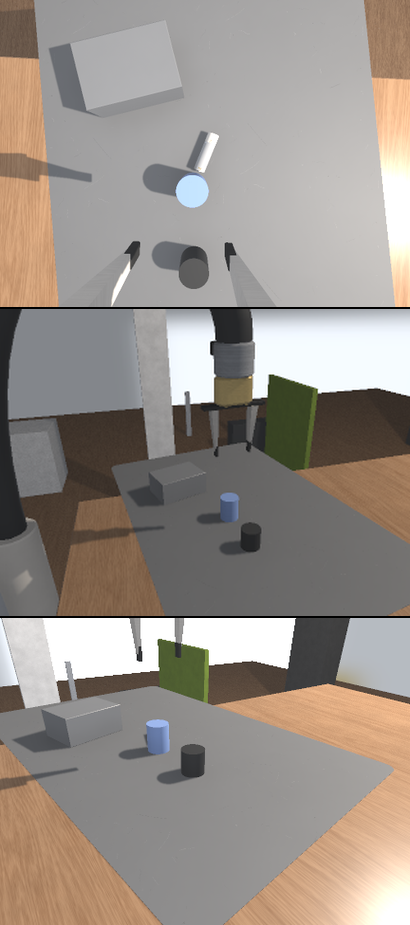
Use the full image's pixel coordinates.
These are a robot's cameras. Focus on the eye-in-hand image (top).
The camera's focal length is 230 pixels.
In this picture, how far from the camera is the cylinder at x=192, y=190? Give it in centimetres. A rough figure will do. 25 cm
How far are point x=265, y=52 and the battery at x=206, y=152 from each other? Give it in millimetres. 153 mm
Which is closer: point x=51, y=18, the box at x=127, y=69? The box at x=127, y=69
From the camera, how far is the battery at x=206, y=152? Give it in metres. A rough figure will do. 0.29 m
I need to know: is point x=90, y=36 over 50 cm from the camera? No
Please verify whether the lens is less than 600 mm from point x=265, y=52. Yes
